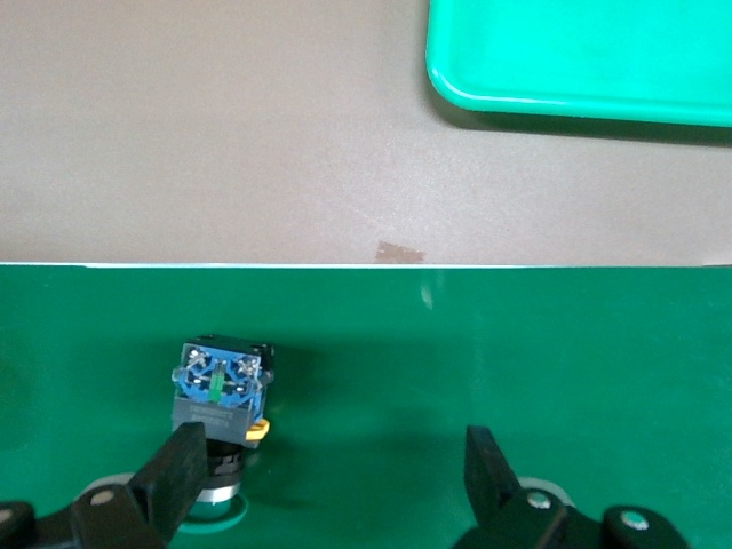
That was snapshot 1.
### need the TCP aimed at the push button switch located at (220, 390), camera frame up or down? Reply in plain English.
To face the push button switch located at (220, 390) head-on, the arm should shift in its camera frame up.

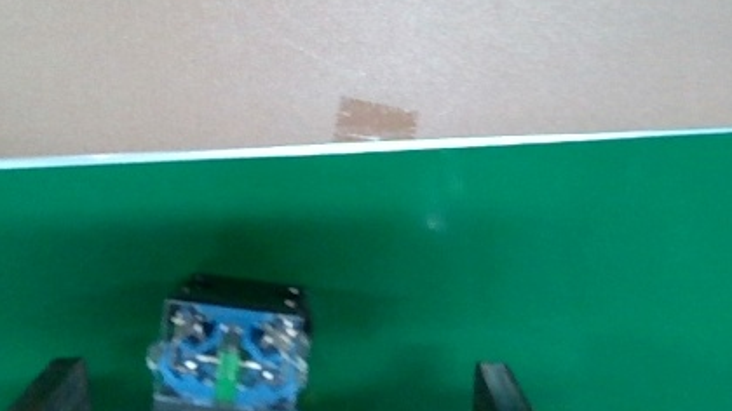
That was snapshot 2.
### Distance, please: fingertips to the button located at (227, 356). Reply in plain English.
Measured from the fingertips, the button located at (227, 356) is 0.8in away.

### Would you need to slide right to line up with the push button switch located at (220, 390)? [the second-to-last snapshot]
No.

